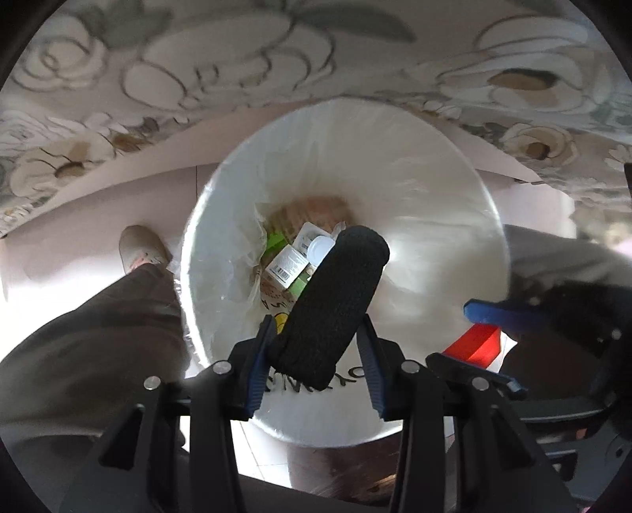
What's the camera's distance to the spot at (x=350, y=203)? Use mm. 371mm.
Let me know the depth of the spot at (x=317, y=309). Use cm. 10.4cm.
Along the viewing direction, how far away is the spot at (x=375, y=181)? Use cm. 25.8cm.
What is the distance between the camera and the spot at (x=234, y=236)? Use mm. 178mm.
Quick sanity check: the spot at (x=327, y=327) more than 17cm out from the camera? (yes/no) No.
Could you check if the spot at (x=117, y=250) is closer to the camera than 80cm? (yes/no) Yes.
